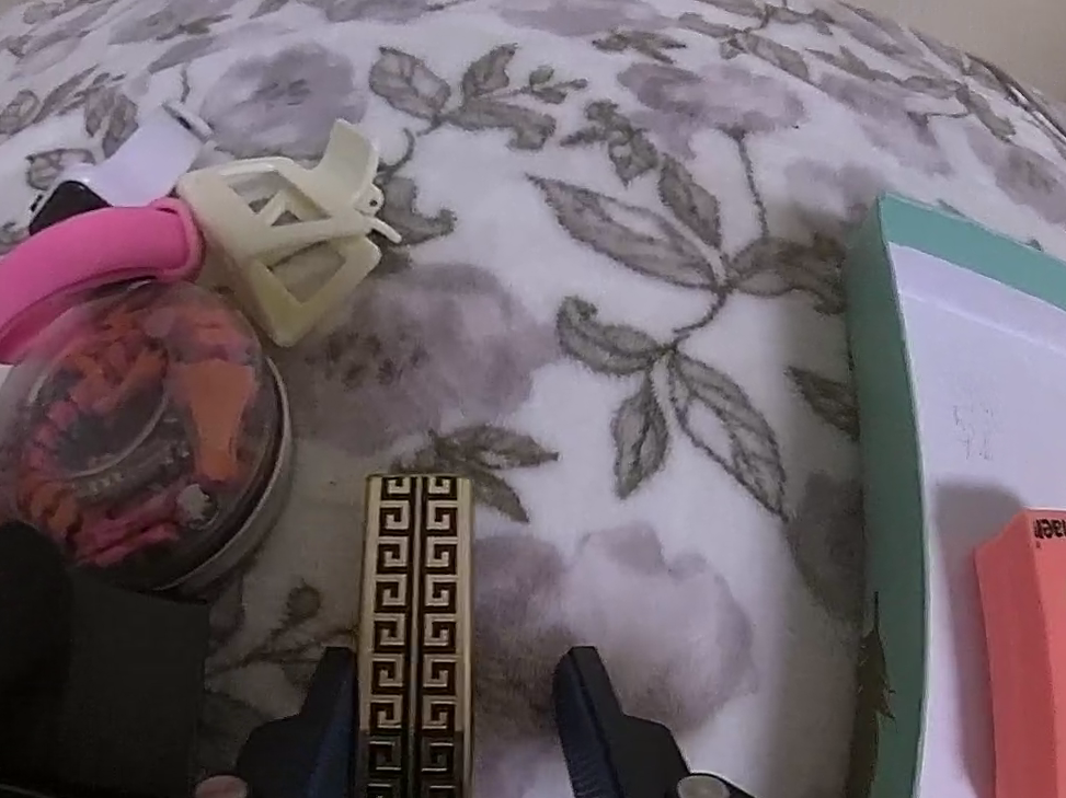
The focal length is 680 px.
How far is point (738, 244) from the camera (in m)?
0.165
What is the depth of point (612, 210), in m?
0.173
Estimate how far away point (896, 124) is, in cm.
19.3
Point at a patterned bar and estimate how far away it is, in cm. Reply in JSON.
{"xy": [413, 767], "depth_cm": 10.6}
